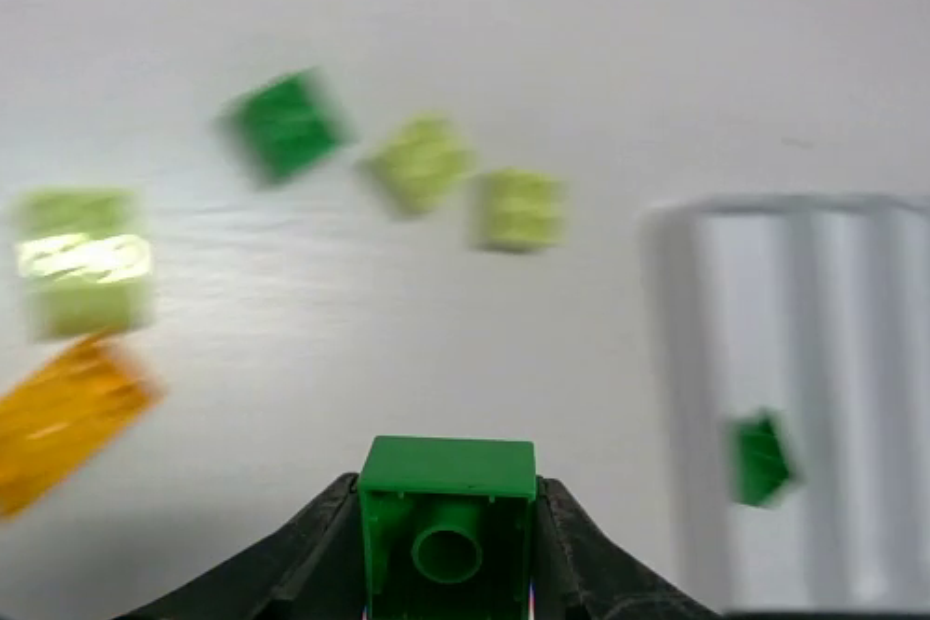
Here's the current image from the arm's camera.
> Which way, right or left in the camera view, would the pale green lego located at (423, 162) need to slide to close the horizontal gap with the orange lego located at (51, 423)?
left
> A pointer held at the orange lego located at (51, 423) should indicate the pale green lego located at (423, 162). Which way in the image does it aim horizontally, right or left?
right
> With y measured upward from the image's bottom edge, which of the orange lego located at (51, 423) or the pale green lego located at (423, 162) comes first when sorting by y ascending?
the orange lego
